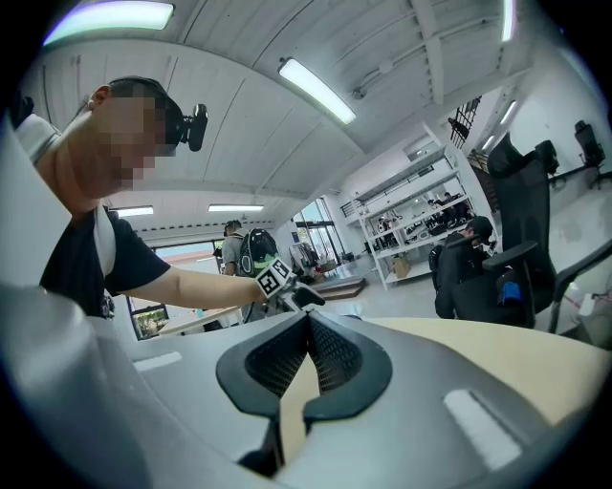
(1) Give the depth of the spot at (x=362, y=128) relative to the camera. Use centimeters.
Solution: 220.7 centimeters
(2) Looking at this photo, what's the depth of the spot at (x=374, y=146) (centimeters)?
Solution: 269.0 centimeters
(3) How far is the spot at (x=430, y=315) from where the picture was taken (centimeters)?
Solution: 120.0 centimeters
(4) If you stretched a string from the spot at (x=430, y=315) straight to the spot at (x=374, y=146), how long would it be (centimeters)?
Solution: 327.5 centimeters
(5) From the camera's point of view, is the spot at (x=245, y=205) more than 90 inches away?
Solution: yes
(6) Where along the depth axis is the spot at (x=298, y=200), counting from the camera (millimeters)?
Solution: 3940 millimeters
